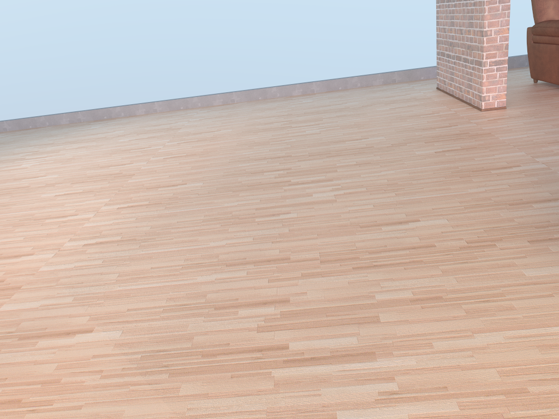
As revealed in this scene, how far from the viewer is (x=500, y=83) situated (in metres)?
4.06

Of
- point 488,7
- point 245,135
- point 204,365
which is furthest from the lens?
point 245,135

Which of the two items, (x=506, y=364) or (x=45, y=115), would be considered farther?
(x=45, y=115)

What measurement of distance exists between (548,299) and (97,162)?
3.64m

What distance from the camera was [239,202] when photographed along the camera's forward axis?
9.16ft

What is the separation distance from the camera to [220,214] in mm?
2660

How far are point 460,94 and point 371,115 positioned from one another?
3.01 ft

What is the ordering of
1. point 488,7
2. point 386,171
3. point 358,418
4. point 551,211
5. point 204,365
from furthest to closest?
point 488,7
point 386,171
point 551,211
point 204,365
point 358,418

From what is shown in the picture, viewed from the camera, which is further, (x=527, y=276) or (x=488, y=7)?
(x=488, y=7)

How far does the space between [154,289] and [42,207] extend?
1665 mm

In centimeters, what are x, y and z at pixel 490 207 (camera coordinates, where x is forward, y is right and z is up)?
(229, 100, 1)

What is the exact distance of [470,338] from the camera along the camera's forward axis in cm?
144

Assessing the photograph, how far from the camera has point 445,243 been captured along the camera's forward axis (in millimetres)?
2013

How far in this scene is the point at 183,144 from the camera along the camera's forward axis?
4.44 m

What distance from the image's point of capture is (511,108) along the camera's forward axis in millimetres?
4098

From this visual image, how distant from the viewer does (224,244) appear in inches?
90.0

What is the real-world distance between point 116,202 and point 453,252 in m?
2.09

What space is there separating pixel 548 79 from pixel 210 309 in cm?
439

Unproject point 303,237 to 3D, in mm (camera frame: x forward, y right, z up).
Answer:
(2248, 113, -128)

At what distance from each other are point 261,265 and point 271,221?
0.48m

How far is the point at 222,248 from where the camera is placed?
225cm

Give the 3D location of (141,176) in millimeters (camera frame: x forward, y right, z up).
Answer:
(3588, -1026, 245)

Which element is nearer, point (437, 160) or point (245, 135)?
point (437, 160)
